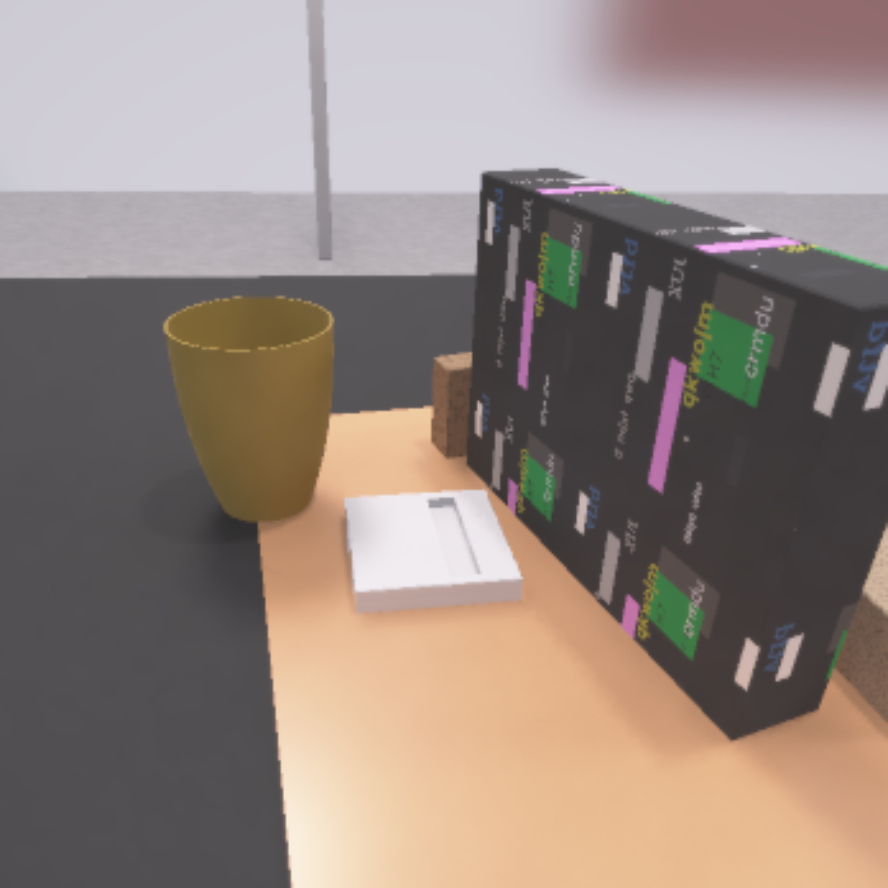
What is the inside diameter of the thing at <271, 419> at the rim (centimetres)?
8 cm
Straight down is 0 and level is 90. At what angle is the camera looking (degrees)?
63°
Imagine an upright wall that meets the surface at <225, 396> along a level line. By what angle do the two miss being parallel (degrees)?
3°
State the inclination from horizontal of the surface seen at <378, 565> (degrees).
0°
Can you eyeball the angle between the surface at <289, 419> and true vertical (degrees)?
6°
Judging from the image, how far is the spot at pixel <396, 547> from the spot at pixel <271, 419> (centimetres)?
8 cm
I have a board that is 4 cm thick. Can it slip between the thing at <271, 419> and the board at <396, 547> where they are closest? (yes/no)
no
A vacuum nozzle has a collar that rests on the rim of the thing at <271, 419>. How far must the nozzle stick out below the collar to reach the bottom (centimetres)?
10 cm
